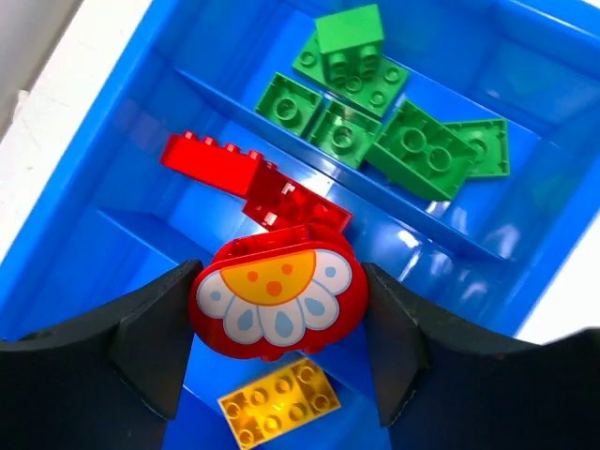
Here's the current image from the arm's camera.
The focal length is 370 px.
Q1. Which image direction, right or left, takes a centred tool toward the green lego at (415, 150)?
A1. right

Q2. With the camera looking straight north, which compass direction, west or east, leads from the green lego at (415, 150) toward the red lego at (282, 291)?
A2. west

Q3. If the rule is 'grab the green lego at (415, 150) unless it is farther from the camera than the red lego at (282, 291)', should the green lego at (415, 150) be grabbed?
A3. no

